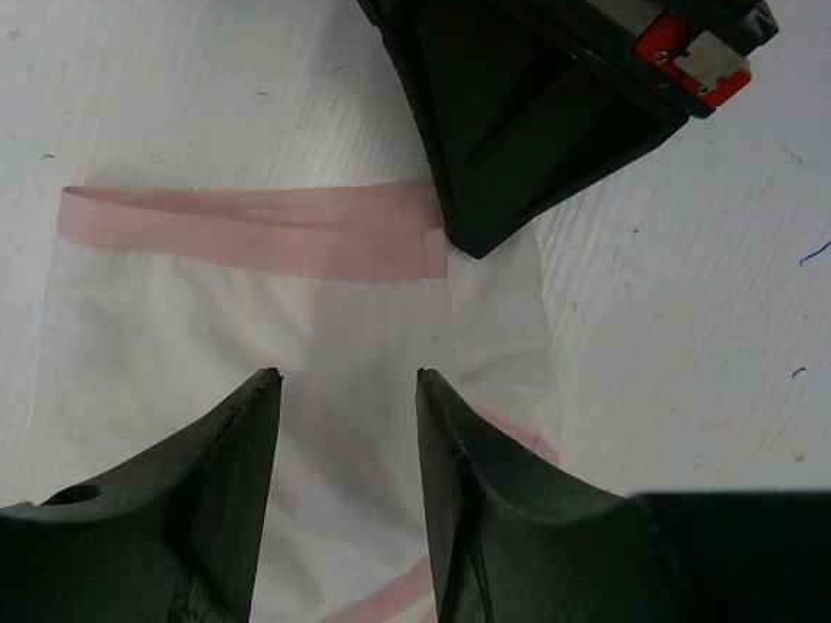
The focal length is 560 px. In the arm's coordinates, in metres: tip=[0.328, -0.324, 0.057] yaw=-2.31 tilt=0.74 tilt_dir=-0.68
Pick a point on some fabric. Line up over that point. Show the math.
Fabric: at (335, 286)
Spot straight below the gripper: (361, 342)
Error right in the picture ≈ -0.009 m
Error up in the picture ≈ 0.019 m
Picture right, in the arm's axes = (cos(yaw), sin(yaw)) = (cos(-2.31), sin(-2.31)) = (-0.674, -0.739)
Picture up, in the arm's axes = (-sin(yaw), cos(yaw)) = (0.739, -0.674)
Move = error right × picture right + error up × picture up = -0.009 × (-0.674, -0.739) + 0.019 × (0.739, -0.674) = (0.020, -0.006) m
New position = tip + move = (0.328, -0.324) + (0.020, -0.006) = (0.348, -0.330) m
Distance to move = √(0.020² + (-0.006)²) = 0.021 m
Lined up before moving (within 0.02 m)? 0.021 ≥ 0.02, so no
